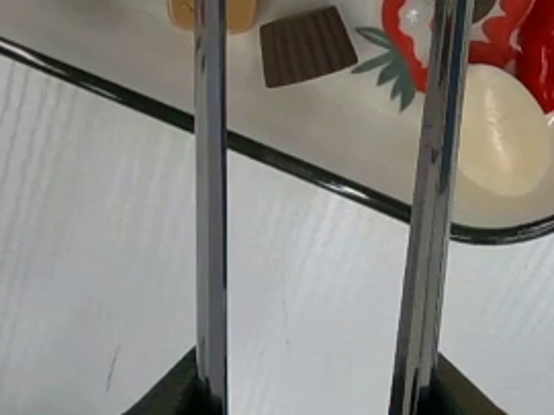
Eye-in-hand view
[request] Order point <15, 13> and point <113, 387> by distance to the camera: which is closest?
[reply] point <15, 13>
[request] What's the camera's distance to point <176, 189>, in meters? A rough figure will do.
[reply] 0.26m
[request] What is the distance between the camera and point <487, 260>, in meters? A rough figure will do.
[reply] 0.26m
[request] Looking at this photo, is point <289, 315> farther from the camera than point <401, 37>? True or false?
[reply] true
[request] What distance is point <305, 393> from the camera at, in meters? A rough figure will do.
[reply] 0.28m
[request] what is distance between point <305, 393> and point <289, 315>
[meters] A rough figure will do.
[reply] 0.03m
